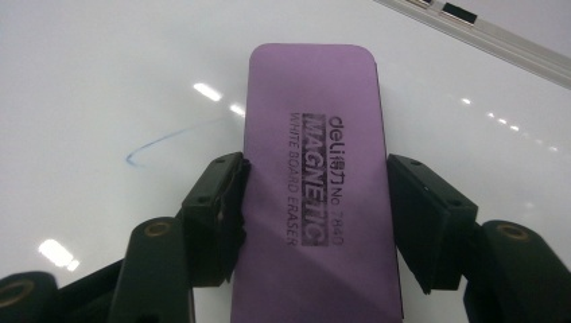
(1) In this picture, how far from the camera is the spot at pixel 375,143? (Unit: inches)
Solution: 3.6 inches.
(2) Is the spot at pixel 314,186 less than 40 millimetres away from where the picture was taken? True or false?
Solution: False.
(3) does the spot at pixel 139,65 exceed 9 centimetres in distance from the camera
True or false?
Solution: True.
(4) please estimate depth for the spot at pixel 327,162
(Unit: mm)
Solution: 91 millimetres.
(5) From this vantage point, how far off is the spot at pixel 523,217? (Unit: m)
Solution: 0.124 metres.
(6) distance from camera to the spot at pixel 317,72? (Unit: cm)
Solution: 10.1 centimetres.
